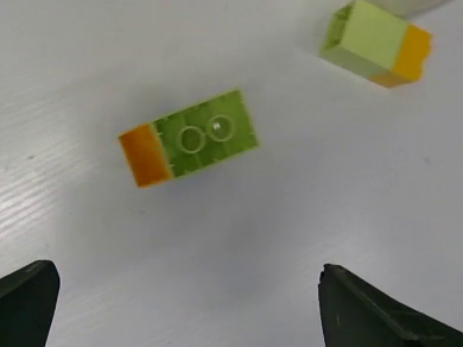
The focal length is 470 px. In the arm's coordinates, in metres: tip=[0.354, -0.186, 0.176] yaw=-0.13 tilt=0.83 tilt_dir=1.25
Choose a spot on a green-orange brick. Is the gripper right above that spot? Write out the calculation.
Green-orange brick: pixel (188, 140)
Spot straight below the gripper: (142, 229)
Error right in the picture ≈ 0.017 m
Error up in the picture ≈ 0.051 m
Picture right, in the arm's axes = (cos(yaw), sin(yaw)) = (cos(-0.13), sin(-0.13)) = (0.992, -0.130)
Picture up, in the arm's axes = (-sin(yaw), cos(yaw)) = (0.130, 0.992)
Move = error right × picture right + error up × picture up = 0.017 × (0.992, -0.130) + 0.051 × (0.130, 0.992) = (0.023, 0.048) m
Goal = tip + move = (0.354, -0.186) + (0.023, 0.048) = (0.377, -0.138) m
Distance to move = √(0.023² + 0.048²) = 0.053 m
Lined up (within 0.02 m)? 0.053 ≥ 0.02, so no
